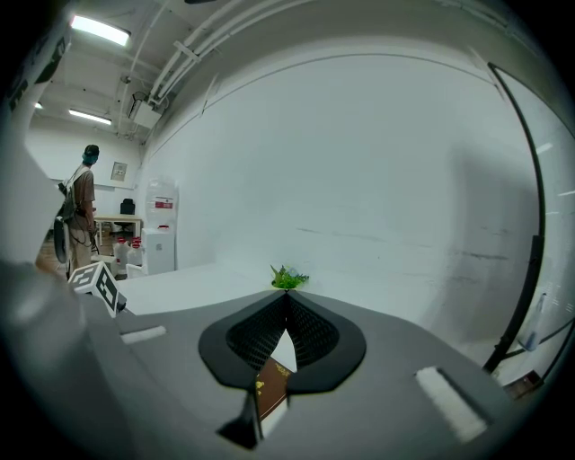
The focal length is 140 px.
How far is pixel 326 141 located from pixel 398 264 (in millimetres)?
579

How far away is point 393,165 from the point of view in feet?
1.360

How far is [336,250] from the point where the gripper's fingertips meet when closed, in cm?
44.9

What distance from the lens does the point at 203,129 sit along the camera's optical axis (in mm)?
1001

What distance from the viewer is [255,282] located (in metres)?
0.670

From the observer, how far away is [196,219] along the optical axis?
3.111 ft

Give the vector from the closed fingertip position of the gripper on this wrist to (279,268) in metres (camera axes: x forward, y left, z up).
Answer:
(0.510, 0.034, -0.143)

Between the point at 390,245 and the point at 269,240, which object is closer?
the point at 390,245

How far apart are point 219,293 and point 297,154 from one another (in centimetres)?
71.5

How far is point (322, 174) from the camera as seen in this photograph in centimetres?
53.8

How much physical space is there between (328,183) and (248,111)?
791 mm

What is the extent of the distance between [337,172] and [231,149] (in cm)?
70.8

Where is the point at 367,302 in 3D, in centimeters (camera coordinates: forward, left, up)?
(44.7, -30.8, -29.8)

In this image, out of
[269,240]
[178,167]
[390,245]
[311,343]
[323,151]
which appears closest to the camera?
[311,343]

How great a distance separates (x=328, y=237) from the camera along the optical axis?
52.5 cm

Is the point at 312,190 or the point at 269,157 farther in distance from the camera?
the point at 269,157

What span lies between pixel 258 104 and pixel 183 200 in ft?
3.377

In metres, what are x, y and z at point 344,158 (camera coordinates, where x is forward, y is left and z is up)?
(0.497, -0.229, 0.278)

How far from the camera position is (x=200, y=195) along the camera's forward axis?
0.928m

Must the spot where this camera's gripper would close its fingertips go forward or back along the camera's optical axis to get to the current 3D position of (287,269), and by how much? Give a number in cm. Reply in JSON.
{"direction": "forward", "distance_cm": 40.0}

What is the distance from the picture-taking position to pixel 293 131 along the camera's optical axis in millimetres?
600

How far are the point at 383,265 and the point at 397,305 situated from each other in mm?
181

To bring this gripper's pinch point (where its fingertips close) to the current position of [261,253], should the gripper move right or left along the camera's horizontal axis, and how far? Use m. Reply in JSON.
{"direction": "left", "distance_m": 0.126}

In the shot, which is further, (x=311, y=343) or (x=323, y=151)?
(x=323, y=151)

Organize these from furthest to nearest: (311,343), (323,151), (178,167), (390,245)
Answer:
(178,167) > (323,151) > (390,245) > (311,343)

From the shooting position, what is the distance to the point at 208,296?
1.574 ft

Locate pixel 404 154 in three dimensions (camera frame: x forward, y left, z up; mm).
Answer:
(392, -451, 281)
